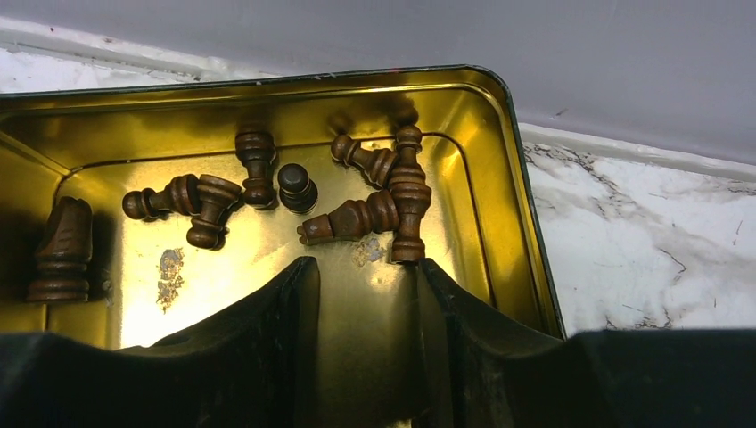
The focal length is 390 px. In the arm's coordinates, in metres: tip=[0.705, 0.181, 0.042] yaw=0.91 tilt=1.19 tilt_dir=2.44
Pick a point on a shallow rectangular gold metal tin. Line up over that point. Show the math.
Shallow rectangular gold metal tin: pixel (95, 144)
Where the gripper would land: (364, 270)
Offset right in the picture ≈ -0.102 m
Offset up in the picture ≈ 0.043 m
Picture right, in the arm's axes = (cos(yaw), sin(yaw)) = (cos(0.91), sin(0.91)) = (0.614, 0.790)
Picture up, in the arm's axes = (-sin(yaw), cos(yaw)) = (-0.790, 0.614)
Move = offset right * picture right + offset up * picture up = -0.102 * (0.614, 0.790) + 0.043 * (-0.790, 0.614) = (-0.097, -0.054) m
Goal = tip + move = (0.705, 0.181) + (-0.097, -0.054) = (0.608, 0.127) m
Length of the move = sqrt((-0.097)^2 + (-0.054)^2) = 0.111 m
Lined up before moving (within 0.02 m)? 0.111 >= 0.02, so no
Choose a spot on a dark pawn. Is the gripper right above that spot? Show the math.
Dark pawn: pixel (298, 189)
Where the gripper would land: (364, 270)
Offset right in the picture ≈ -0.026 m
Offset up in the picture ≈ 0.028 m
Picture right, in the arm's axes = (cos(yaw), sin(yaw)) = (cos(0.91), sin(0.91)) = (0.614, 0.790)
Picture up, in the arm's axes = (-sin(yaw), cos(yaw)) = (-0.790, 0.614)
Move = offset right * picture right + offset up * picture up = -0.026 * (0.614, 0.790) + 0.028 * (-0.790, 0.614) = (-0.038, -0.003) m
Goal = tip + move = (0.705, 0.181) + (-0.038, -0.003) = (0.667, 0.178) m
Length of the move = sqrt((-0.038)^2 + (-0.003)^2) = 0.038 m
Lined up (within 0.02 m)? 0.038 >= 0.02, so no
